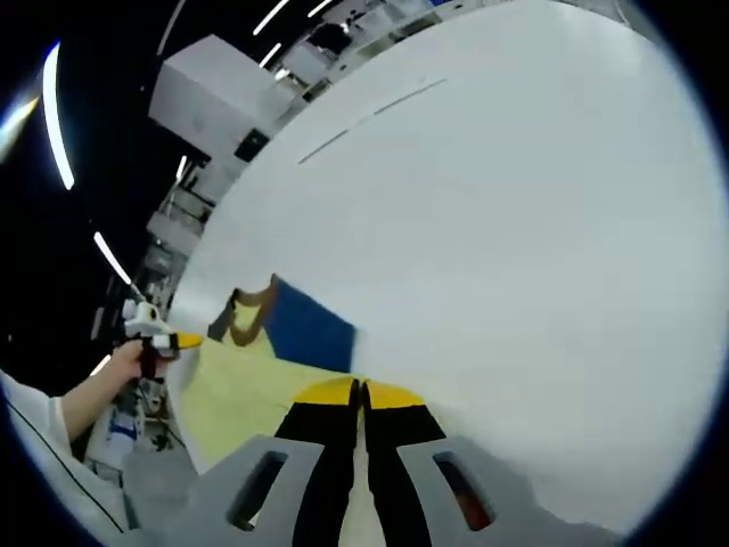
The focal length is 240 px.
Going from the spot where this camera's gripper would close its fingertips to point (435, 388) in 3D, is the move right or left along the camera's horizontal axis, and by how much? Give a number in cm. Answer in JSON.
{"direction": "right", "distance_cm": 2.2}

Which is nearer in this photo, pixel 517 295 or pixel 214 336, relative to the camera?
pixel 517 295

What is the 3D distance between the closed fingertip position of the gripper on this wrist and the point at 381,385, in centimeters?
2.2

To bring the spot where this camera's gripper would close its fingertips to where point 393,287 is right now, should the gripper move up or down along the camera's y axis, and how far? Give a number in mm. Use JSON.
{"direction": "up", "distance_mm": 48}

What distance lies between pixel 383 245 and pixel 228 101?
296.4 centimetres

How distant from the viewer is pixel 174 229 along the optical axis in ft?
14.725

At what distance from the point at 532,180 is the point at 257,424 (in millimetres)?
248

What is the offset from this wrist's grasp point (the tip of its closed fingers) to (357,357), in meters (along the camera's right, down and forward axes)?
(-0.013, -0.008, 0.005)

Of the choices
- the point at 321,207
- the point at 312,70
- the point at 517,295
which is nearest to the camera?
the point at 517,295

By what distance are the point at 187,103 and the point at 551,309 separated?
11.485ft

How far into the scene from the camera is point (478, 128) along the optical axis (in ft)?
0.465

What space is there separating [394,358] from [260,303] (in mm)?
174

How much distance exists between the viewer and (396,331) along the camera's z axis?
12.3cm

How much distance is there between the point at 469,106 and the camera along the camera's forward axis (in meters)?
0.159

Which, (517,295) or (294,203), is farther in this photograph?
(294,203)

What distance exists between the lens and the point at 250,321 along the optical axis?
0.790ft

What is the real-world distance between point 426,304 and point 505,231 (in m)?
0.055

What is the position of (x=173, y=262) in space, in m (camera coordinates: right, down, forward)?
(-4.433, -0.274, 4.498)

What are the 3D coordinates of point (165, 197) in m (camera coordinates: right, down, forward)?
(-4.618, -1.817, 4.150)

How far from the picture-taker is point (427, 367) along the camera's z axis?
10.2 cm

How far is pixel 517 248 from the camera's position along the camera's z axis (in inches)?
3.73

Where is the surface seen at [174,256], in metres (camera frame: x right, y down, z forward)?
(-4.407, -0.409, 4.510)

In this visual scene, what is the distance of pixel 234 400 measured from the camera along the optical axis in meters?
0.194

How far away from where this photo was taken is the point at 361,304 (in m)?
0.148

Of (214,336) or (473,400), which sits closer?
(473,400)

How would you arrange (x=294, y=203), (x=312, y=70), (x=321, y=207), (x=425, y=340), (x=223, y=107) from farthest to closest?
1. (x=223, y=107)
2. (x=312, y=70)
3. (x=294, y=203)
4. (x=321, y=207)
5. (x=425, y=340)

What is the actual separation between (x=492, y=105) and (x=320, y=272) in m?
0.204
